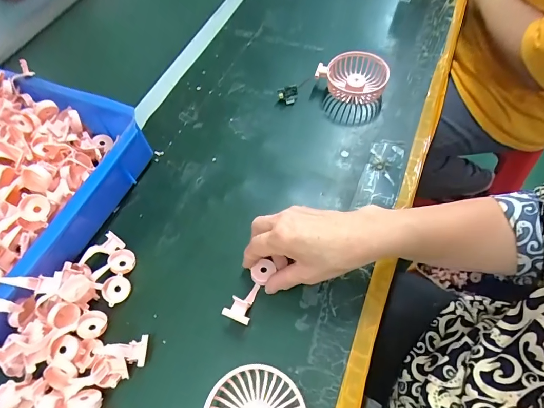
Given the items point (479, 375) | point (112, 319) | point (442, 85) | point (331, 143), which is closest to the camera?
point (479, 375)

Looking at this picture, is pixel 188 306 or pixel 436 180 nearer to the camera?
pixel 188 306

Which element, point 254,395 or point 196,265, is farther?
point 196,265

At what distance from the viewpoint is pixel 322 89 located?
53.4cm

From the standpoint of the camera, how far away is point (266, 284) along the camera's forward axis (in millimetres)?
380

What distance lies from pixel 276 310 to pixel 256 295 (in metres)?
0.028

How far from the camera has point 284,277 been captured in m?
0.357

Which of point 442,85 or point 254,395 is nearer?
point 254,395

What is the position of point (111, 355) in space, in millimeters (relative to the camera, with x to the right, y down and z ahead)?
(-156, 148, 338)

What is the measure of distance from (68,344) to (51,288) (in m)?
0.058

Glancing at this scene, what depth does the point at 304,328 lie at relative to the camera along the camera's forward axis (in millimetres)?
364

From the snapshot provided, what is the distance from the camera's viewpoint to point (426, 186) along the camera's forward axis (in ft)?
2.978

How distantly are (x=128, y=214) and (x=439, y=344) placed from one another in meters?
0.419

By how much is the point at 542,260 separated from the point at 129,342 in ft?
1.380

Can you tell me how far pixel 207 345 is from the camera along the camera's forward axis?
14.26 inches

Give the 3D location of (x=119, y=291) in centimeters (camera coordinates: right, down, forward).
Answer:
(-17.0, 9.8, 38.9)

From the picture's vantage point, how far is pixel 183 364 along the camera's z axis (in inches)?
13.95

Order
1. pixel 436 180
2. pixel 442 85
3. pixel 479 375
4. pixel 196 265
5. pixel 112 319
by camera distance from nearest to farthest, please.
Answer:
pixel 479 375 → pixel 112 319 → pixel 196 265 → pixel 442 85 → pixel 436 180

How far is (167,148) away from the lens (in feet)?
1.640

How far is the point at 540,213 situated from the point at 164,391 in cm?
40.6

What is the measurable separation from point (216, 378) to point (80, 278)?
0.176 meters

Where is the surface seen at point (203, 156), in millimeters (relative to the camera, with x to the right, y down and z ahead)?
(-96, -67, 487)

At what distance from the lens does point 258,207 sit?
0.448 meters
